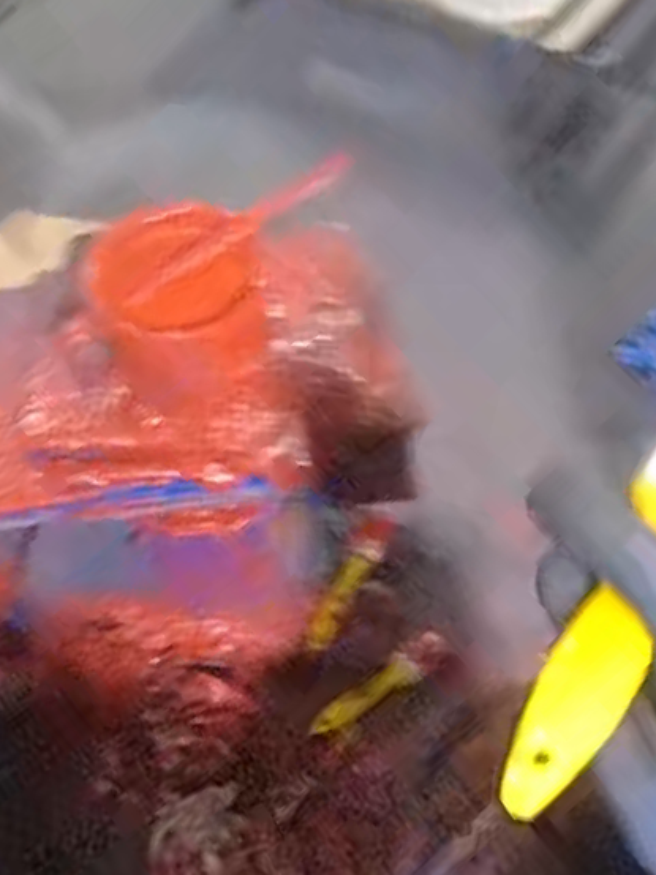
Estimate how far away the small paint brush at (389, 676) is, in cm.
87.0
